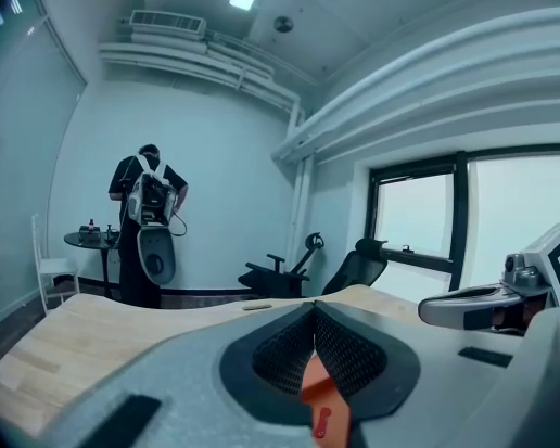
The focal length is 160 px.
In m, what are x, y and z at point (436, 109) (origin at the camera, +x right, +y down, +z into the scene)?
(1.077, -0.837, 0.689)

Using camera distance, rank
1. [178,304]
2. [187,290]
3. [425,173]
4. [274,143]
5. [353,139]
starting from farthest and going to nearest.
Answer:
[274,143]
[187,290]
[178,304]
[353,139]
[425,173]

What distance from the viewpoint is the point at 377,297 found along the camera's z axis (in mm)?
713

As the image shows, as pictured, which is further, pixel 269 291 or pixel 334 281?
pixel 269 291

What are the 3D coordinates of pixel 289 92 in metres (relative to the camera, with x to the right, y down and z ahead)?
(0.061, -1.657, 1.742)

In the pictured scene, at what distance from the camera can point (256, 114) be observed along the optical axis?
2.088 m

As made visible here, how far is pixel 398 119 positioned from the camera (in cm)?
96.7

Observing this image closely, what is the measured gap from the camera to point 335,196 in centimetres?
168.3

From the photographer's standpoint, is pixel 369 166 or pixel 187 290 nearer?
pixel 369 166

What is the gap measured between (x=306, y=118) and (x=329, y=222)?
1.575m

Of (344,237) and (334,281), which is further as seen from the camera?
(344,237)

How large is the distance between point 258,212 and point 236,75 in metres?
1.781

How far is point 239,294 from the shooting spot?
2.097 metres

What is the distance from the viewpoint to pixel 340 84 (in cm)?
161.3

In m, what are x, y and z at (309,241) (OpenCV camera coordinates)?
(0.276, 0.164, 1.507)

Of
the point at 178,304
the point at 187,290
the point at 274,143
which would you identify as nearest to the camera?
the point at 178,304

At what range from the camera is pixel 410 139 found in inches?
37.24

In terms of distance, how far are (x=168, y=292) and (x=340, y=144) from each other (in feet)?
8.588

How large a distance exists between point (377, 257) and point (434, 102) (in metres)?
1.213

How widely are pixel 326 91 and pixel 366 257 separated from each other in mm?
2270

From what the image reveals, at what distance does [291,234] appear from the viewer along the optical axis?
2.009m

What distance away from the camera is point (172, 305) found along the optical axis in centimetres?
156.2

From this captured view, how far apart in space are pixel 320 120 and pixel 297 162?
1050 mm
